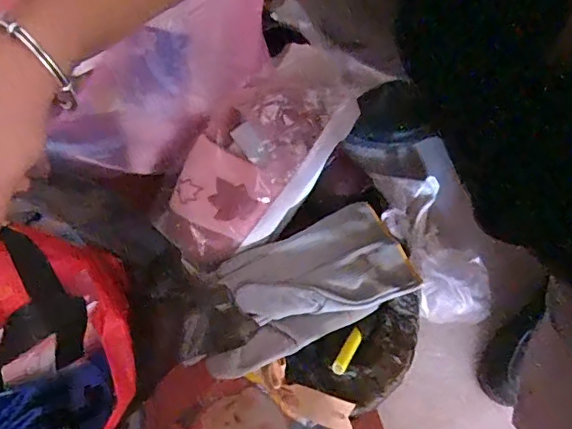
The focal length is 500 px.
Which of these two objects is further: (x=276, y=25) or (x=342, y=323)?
(x=276, y=25)

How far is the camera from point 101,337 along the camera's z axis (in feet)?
1.448

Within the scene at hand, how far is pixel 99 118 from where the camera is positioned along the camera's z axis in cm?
51.6

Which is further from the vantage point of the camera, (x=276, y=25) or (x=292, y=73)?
(x=276, y=25)

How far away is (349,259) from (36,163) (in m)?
0.380

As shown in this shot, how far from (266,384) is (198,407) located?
3.41 inches

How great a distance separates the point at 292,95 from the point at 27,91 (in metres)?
0.322

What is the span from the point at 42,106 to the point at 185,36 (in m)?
0.265

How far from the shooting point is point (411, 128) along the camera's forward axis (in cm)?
71.8

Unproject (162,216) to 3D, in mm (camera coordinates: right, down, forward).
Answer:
(-153, 3, 618)

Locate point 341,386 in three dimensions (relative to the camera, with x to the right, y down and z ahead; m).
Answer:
(0.062, 0.193, 0.561)

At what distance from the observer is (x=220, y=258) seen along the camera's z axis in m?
0.601

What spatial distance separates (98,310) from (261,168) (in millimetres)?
224

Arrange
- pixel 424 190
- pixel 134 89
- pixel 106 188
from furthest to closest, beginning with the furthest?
pixel 424 190, pixel 106 188, pixel 134 89

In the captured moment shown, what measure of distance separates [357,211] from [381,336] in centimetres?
15.6

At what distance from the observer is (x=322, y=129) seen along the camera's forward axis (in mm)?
542

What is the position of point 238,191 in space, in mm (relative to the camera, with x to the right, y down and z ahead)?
(-54, -26, 570)

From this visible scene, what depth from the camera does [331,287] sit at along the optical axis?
1.892 ft

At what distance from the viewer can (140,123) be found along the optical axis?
54.6 cm

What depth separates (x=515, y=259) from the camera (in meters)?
0.657

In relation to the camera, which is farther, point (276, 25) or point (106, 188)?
point (276, 25)

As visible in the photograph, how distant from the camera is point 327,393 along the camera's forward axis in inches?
21.97

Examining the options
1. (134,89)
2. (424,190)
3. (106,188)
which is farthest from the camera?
(424,190)
